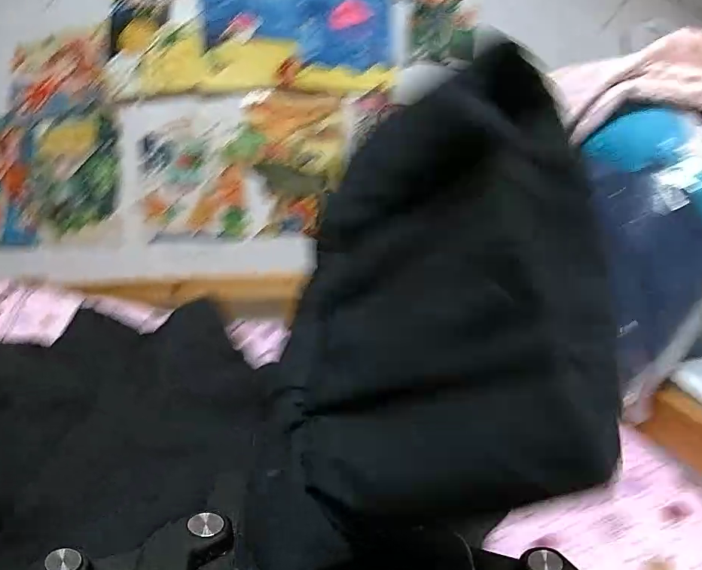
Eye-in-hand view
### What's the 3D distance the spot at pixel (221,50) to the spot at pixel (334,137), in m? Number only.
0.360

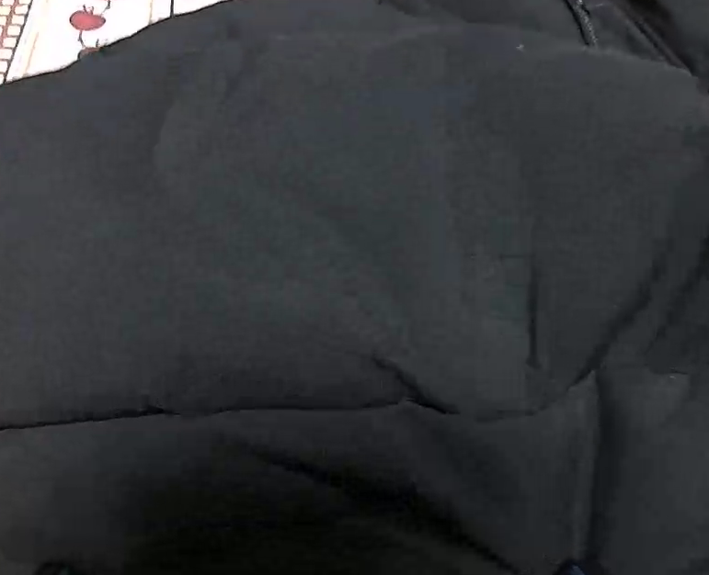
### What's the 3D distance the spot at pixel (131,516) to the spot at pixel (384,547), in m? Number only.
0.049

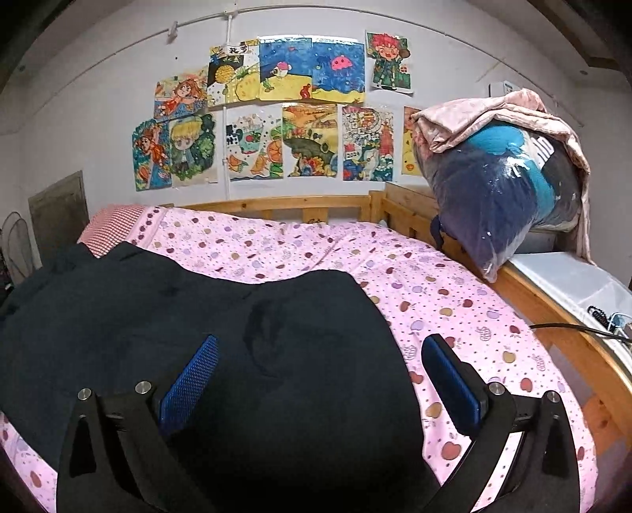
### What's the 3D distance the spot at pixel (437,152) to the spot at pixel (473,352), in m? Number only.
0.440

